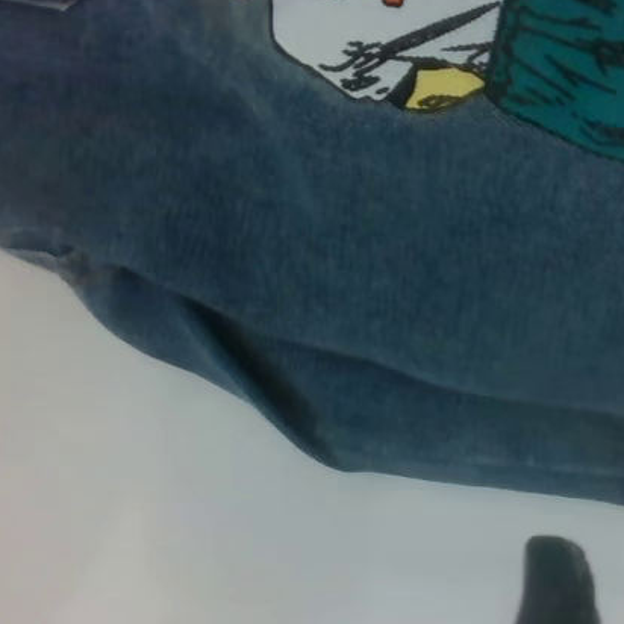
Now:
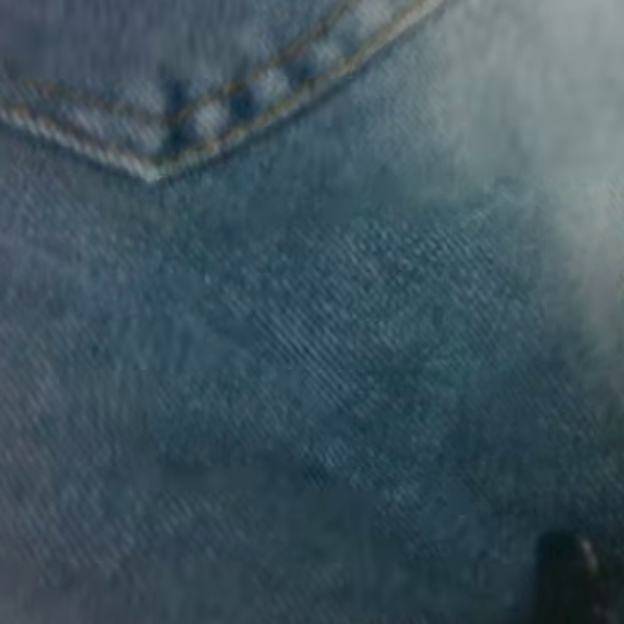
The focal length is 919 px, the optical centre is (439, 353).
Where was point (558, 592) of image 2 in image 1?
on the gripper
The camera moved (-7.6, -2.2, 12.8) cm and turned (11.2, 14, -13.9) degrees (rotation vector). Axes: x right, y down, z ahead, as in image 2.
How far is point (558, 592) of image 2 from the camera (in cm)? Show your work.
Match in image 1: it moves with the camera, so can't triangulate
Depth by eye ~ 10.6 cm
